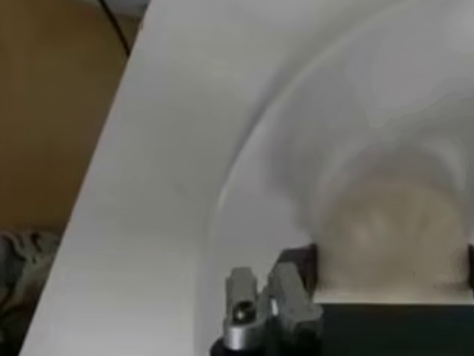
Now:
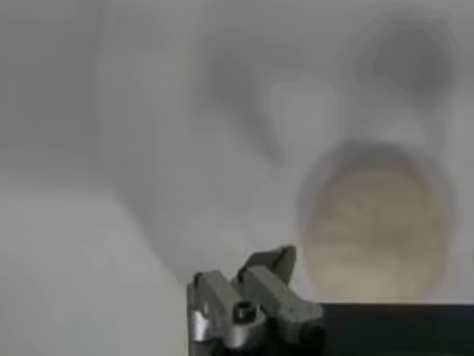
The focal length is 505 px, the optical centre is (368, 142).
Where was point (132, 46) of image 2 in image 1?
[257, 190]
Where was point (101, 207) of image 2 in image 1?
[171, 337]
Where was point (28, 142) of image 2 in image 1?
[118, 245]
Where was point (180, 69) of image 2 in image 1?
[299, 225]
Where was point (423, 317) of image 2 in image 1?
on the gripper
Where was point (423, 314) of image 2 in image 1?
on the gripper
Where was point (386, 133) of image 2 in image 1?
out of view
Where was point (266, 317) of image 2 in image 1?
on the gripper
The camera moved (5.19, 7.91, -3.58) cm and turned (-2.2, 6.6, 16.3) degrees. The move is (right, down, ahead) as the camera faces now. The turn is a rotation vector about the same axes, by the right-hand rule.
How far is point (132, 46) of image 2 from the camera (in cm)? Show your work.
In image 1: (257, 190)
Lens distortion: small
With the camera's turn undone = (257, 190) rotated by (2.2, -6.6, -16.3) degrees = (211, 210)
Shift in y = 210 - 46 = 164 px
Pixels from centre = 210 - 142 = 68 px
Depth = (focal length * move down - pixels from centre * move ahead) / shift = (505 * 7.91 - 68 * (-3.58)) / 164 = (3994.55 - (-243.44)) / 164 = 4237.99 / 164 = 25.8 cm
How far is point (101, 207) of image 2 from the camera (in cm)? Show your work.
In image 1: (171, 337)
Lens distortion: small
With the camera's turn undone = (171, 337) rotated by (2.2, -6.6, -16.3) degrees = (169, 381)
Shift in y = 381 - 207 = 174 px
Pixels from centre = 381 - 142 = 239 px
Depth = (focal length * move down - pixels from centre * move ahead) / shift = (505 * 7.91 - 239 * (-3.58)) / 174 = (3994.55 - (-855.62)) / 174 = 4850.17 / 174 = 27.9 cm
